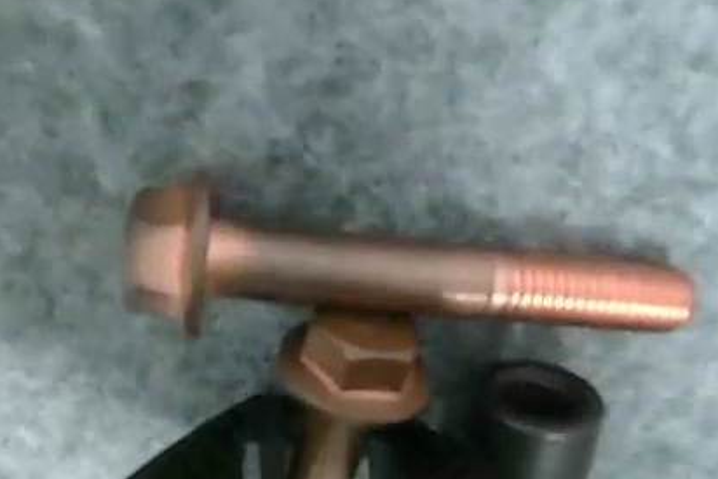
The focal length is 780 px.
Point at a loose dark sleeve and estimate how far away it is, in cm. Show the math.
Location: (541, 434)
Edges: (466, 420), (591, 457)
Size in the image = sqrt((591 - 466)^2 + (457 - 420)^2) = 130 px
Actual size: about 1.7 cm
Depth = focal length * actual size / size in the image = 780 * 1.7 / 130 = 10.2 cm
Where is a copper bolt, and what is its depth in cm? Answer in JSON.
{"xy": [352, 364], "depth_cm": 9.4}
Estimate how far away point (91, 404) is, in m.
0.12
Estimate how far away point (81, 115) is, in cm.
9.9
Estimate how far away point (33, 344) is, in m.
0.11
